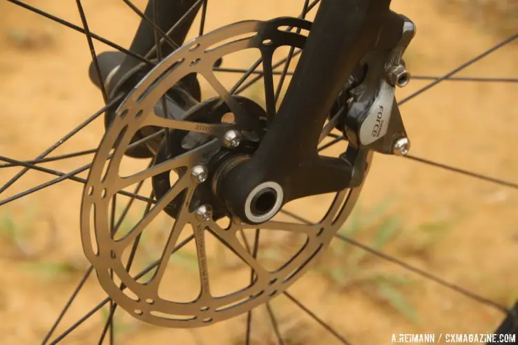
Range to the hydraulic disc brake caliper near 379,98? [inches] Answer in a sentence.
The range from the camera to the hydraulic disc brake caliper near 379,98 is 18.0 inches.
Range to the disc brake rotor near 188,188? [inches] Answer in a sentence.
The range from the camera to the disc brake rotor near 188,188 is 17.8 inches.
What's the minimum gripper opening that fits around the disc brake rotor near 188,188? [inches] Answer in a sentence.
Edge to edge, the disc brake rotor near 188,188 spans 5.5 inches.
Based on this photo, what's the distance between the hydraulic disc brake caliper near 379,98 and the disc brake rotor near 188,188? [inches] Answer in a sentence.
The distance separating the hydraulic disc brake caliper near 379,98 and the disc brake rotor near 188,188 is roughly 3.9 inches.
